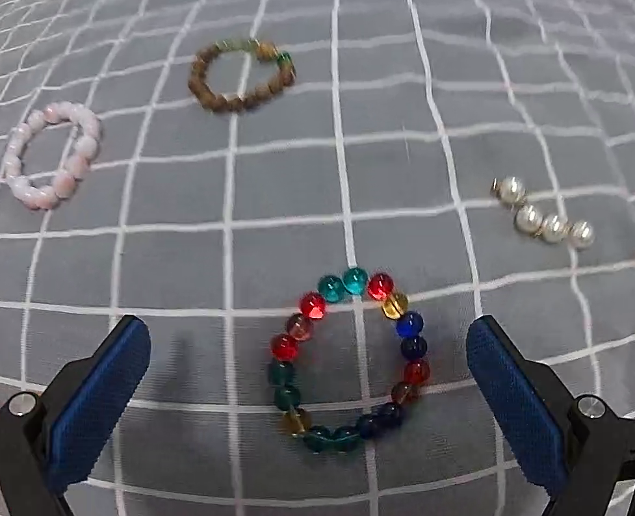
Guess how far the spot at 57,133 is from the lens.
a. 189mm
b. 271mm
a
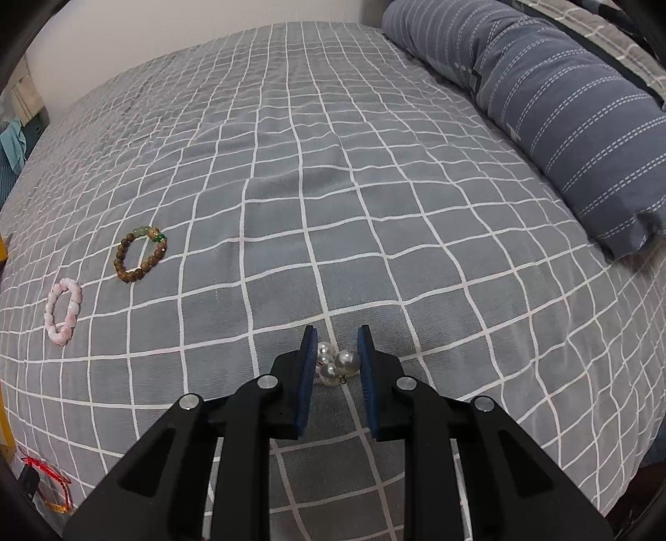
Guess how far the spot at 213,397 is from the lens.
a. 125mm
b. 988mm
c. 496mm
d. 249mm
a
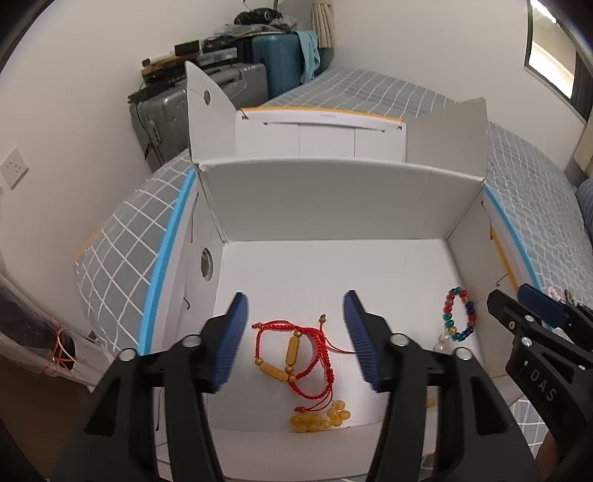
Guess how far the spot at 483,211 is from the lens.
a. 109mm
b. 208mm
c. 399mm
b
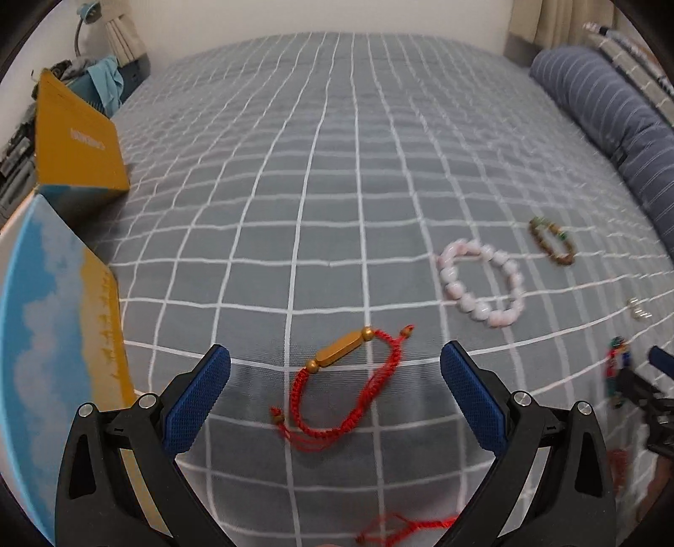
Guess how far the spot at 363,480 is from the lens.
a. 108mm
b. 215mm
a
